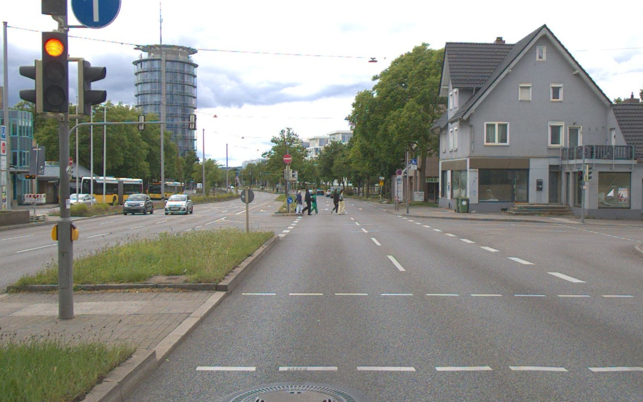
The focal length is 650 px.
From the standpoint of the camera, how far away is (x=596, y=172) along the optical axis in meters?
39.3

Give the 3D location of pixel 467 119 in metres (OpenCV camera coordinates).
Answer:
(10.00, -5.32, 44.18)

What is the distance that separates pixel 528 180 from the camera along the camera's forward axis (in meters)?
43.6

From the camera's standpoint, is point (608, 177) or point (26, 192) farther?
point (26, 192)

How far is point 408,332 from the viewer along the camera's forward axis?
7.31 metres

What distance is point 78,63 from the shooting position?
25.2 feet

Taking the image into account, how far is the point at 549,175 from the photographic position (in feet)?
143

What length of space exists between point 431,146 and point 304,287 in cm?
5195

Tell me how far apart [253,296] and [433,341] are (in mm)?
3520

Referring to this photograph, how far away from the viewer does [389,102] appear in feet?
198

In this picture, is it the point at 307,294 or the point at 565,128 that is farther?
the point at 565,128

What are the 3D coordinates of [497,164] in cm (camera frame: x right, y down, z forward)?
(1185, -233, 4342)

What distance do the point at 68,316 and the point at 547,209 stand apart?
38.6 meters

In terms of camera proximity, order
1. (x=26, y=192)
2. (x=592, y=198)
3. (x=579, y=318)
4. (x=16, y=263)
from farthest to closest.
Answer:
1. (x=26, y=192)
2. (x=592, y=198)
3. (x=16, y=263)
4. (x=579, y=318)

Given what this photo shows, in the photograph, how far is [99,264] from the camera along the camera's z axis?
36.8 feet

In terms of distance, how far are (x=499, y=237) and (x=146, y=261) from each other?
1492cm

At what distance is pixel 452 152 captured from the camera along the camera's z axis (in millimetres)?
49235

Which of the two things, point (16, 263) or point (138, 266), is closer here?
point (138, 266)

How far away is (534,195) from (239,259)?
115 ft

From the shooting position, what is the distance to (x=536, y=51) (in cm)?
4318

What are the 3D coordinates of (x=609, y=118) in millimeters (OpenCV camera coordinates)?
(19395, -5315, 43149)

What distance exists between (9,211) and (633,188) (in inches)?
1400

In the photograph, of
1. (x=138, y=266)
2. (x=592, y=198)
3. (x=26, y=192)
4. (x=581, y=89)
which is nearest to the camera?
(x=138, y=266)
